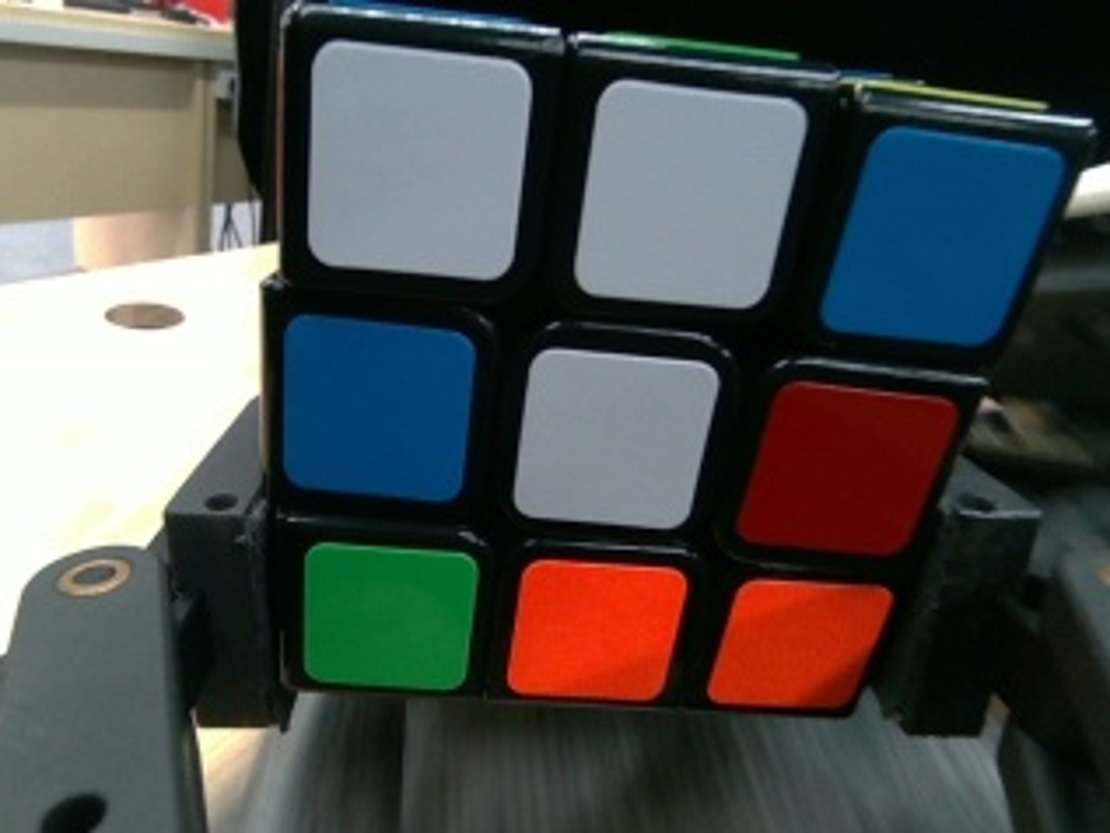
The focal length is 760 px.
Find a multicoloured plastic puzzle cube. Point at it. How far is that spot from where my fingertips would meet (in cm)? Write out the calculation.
Where the fingertips would meet: at (543, 470), depth ≈ 11.4 cm
Multicoloured plastic puzzle cube: at (642, 302), depth ≈ 7.0 cm
Ahead = object depth - fingertip depth = 7.0 - 11.4 = -4.4 cm
Right of the fingertips ≈ 0.5 cm
Down from the fingertips ≈ -1.8 cm
Straight-line distance = sqrt(ahead^2 + right^2 + down^2) = sqrt((-4.4)^2 + 0.5^2 + (-1.8)^2) = 4.8 cm
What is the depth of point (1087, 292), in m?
0.16
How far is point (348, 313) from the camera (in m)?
0.07
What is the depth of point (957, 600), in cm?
7.6
